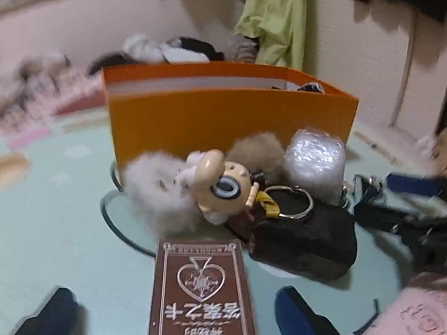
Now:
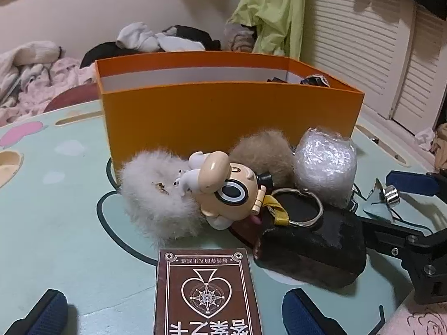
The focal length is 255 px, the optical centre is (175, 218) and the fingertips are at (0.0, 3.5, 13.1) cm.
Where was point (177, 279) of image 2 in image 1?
[174, 266]
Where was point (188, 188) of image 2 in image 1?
[186, 184]
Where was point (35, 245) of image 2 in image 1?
[41, 242]
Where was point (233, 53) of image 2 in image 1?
[235, 64]
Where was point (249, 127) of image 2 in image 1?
[247, 131]
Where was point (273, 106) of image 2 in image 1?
[270, 112]
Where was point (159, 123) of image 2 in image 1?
[161, 128]
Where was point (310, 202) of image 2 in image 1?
[301, 199]
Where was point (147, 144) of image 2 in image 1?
[151, 146]
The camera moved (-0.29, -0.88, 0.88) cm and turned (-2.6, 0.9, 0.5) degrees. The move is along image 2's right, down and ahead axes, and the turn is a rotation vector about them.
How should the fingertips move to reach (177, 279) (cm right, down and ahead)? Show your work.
Same point in image 1: (174, 266)
Lens distortion: small
Without the rotation = (174, 266) rotated by (2.6, -0.9, -0.5) degrees = (170, 254)
Shift in y = 254 - 279 = -25 px
Pixels from centre = 254 - 218 = 36 px
Depth = (focal length × move down - pixels from centre × move ahead) / shift = (255 × (-0.88) - 36 × 0.88) / (-25) = (-224.4 - 31.68) / (-25) = -256.08 / (-25) = 10.2 cm
Right of the camera = (x - centre x) × depth / focal length = (177 - 175) × 10.2 / 255 = 0.1 cm
Down from the camera = (y - centre y) × depth / focal length = (279 - 218) × 10.2 / 255 = 2.4 cm
Offset = (right, down, depth) - fingertips = (0.1, 2.4, 10.2) - (0.0, 3.5, 13.1) = (0.1, -1.1, -2.9) cm
Is that point where the fingertips would close? maybe
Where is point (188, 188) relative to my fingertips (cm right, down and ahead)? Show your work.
Same point in image 1: (186, 184)
Lens distortion: small
Without the rotation = (186, 184) rotated by (2.6, -0.9, -0.5) degrees = (182, 172)
Shift in y = 172 - 188 = -16 px
Pixels from centre = 172 - 218 = -46 px
Depth = (focal length × move down - pixels from centre × move ahead) / shift = (255 × (-0.88) - (-46) × 0.88) / (-16) = (-224.4 - (-40.48)) / (-16) = -183.92 / (-16) = 11.5 cm
Right of the camera = (x - centre x) × depth / focal length = (188 - 175) × 11.5 / 255 = 0.6 cm
Down from the camera = (y - centre y) × depth / focal length = (188 - 218) × 11.5 / 255 = -1.4 cm
Offset = (right, down, depth) - fingertips = (0.6, -1.4, 11.5) - (0.0, 3.5, 13.1) = (0.6, -4.9, -1.6) cm
Is that point where the fingertips would close? no
